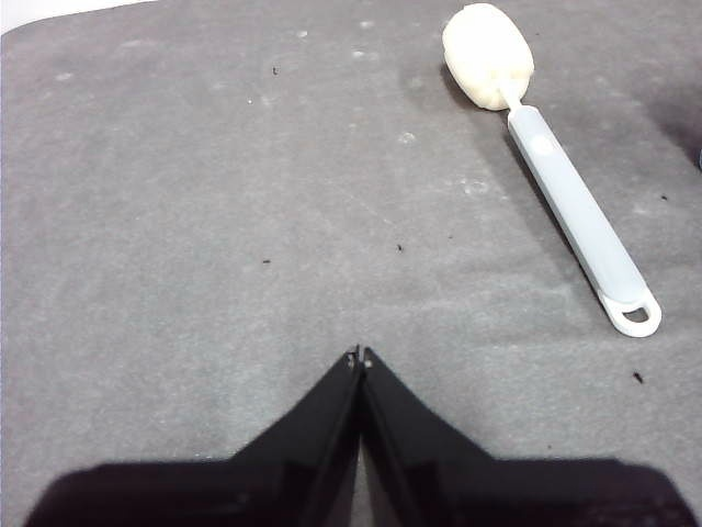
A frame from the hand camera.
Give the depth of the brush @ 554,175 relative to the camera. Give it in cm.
About 26.6 cm from the camera.

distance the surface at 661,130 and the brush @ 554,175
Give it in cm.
approx 10.8 cm

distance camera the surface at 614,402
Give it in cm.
Roughly 19.0 cm.

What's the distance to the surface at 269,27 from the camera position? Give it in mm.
The depth is 522 mm.

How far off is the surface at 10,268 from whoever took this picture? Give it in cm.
I'd say 28.7 cm.

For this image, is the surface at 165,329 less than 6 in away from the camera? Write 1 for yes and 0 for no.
0

